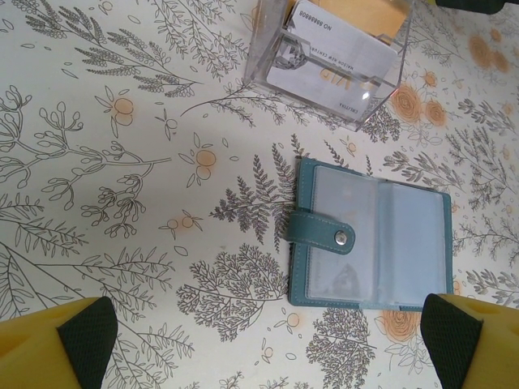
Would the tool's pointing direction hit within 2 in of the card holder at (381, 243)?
no
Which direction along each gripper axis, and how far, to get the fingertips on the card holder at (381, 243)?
3.5 in right, then 2.7 in down, then 5.2 in forward
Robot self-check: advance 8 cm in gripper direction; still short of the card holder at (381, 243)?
yes
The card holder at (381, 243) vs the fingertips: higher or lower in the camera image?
higher
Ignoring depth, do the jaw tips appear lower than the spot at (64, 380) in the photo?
no
